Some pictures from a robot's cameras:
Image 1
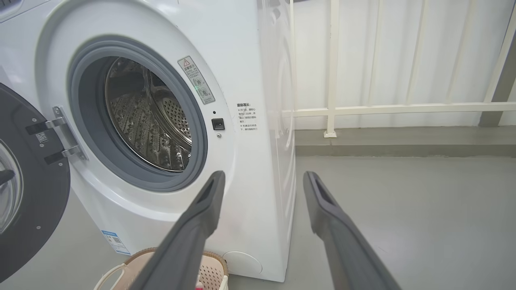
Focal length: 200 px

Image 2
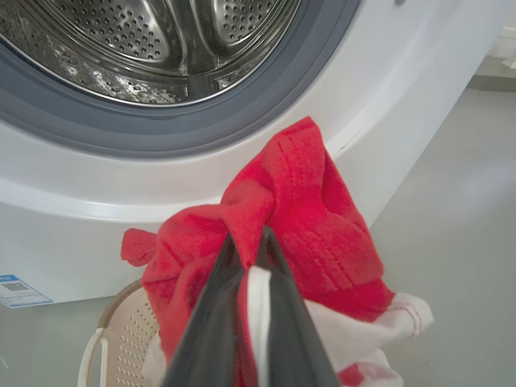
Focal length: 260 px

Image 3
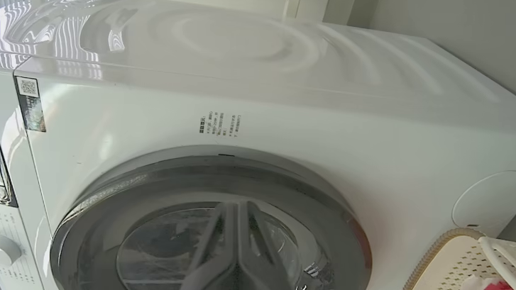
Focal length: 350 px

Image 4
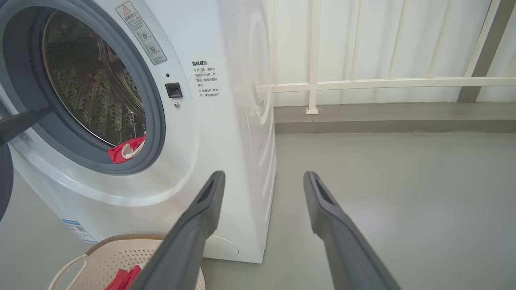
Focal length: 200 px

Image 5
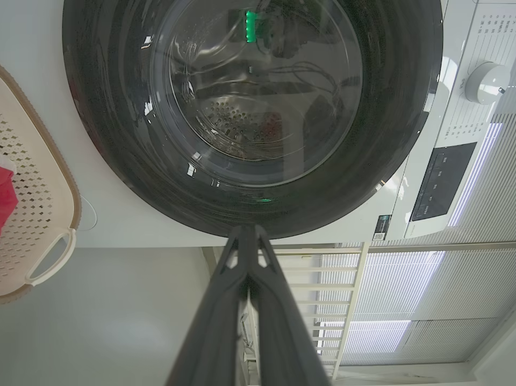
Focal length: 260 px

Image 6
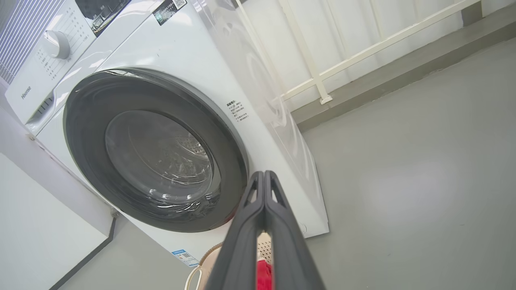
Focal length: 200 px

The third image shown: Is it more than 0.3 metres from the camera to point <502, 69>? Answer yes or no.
Yes
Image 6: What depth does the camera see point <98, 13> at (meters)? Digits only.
0.364
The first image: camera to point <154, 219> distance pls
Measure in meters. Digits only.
0.526
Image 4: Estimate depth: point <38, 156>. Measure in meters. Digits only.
0.441
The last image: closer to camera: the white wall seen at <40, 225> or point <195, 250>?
point <195, 250>
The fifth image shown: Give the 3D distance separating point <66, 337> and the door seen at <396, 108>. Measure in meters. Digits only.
0.792
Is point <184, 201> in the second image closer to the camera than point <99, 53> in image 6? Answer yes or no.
Yes
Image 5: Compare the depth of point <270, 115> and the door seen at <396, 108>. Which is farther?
point <270, 115>
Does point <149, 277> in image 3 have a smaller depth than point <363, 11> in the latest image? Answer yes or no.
Yes
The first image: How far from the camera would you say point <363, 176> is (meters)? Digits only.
0.955
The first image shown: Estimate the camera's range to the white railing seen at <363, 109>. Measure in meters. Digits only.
1.142
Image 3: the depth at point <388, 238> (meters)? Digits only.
0.523
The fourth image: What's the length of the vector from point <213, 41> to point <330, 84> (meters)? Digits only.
1.025
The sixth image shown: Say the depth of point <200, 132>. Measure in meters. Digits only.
0.432
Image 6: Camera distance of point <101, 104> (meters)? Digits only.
0.429
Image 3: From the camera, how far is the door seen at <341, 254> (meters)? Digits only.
0.488
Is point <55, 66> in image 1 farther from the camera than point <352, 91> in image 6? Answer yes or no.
No
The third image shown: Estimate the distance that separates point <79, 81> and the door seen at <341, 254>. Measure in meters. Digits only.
0.402
